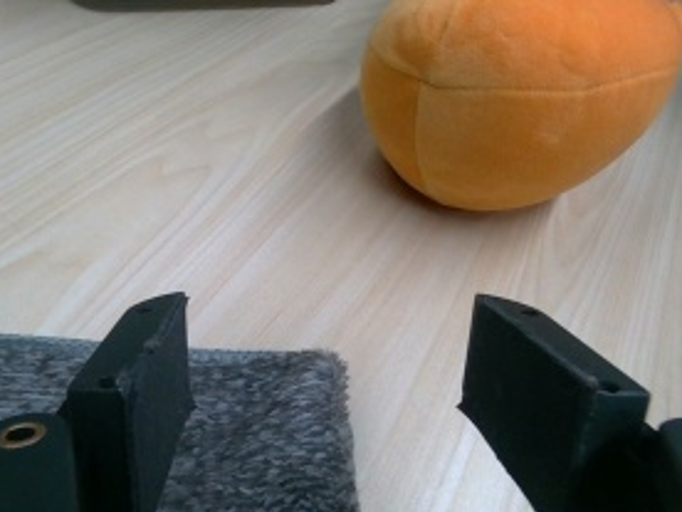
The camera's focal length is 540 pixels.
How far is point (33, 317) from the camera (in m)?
0.194
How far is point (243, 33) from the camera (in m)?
0.345
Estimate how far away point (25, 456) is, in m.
0.062
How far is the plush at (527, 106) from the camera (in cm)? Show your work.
Physical size ≈ 11.9 cm
Endpoints: (364, 106), (663, 106)
Size in the image = 663 − 364 = 299 px
Distance = focal length × physical size ÷ size in the image = 540 × 11.9 ÷ 299 = 21.5 cm
